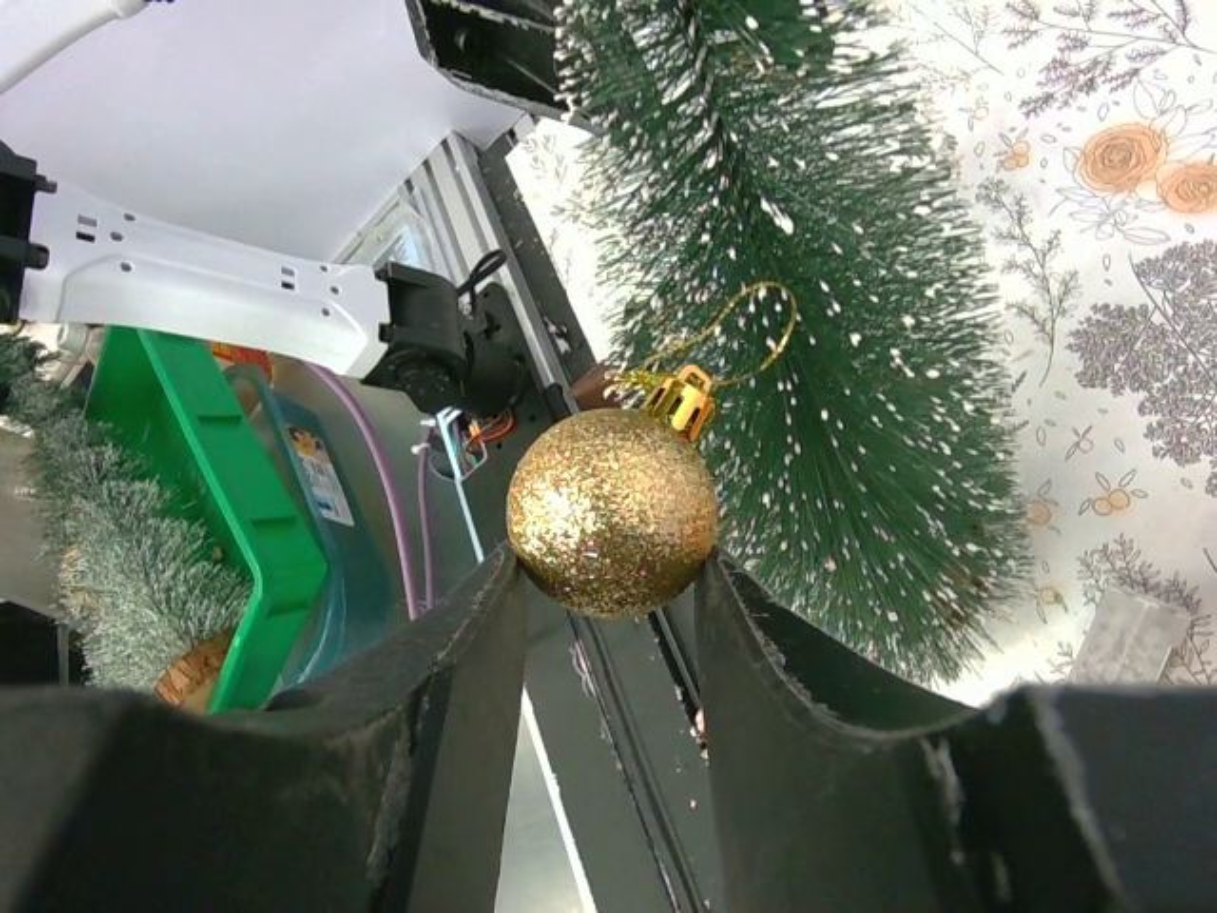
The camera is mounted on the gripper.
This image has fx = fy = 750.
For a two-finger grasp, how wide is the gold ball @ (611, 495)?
It's about 3.6 cm across.
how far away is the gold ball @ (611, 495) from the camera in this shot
I'd say 12.1 cm.
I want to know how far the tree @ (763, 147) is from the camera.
The tree @ (763, 147) sits about 13.7 cm away.
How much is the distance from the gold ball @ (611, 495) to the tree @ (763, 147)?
It's about 7.1 cm.
